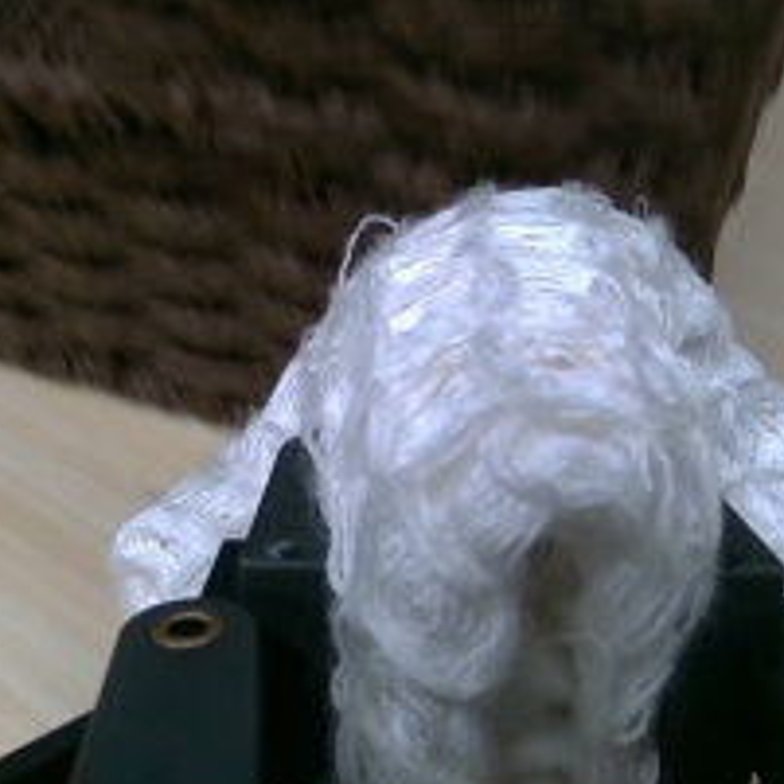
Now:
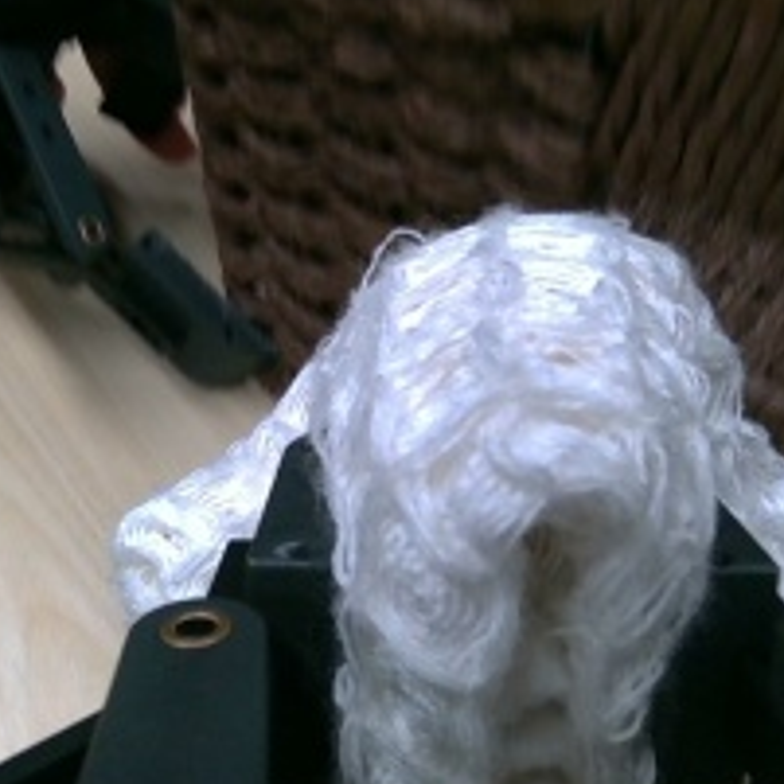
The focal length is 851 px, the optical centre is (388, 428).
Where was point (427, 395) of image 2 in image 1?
moved
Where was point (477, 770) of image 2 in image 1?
moved
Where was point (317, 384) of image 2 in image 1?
moved
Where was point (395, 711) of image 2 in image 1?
moved
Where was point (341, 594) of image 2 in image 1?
moved
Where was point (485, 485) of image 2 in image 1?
moved
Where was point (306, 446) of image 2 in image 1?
moved
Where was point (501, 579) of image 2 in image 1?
moved
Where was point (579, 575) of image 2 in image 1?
moved
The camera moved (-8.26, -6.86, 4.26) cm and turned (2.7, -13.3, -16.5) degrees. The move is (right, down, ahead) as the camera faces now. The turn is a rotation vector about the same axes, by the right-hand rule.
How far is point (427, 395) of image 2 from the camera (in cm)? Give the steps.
Match in image 1: it moved, so can't triangulate
Depth by eye ≈ 7.4 cm
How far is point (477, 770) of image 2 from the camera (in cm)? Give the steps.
Match in image 1: it moved, so can't triangulate
Depth by eye ≈ 7.3 cm
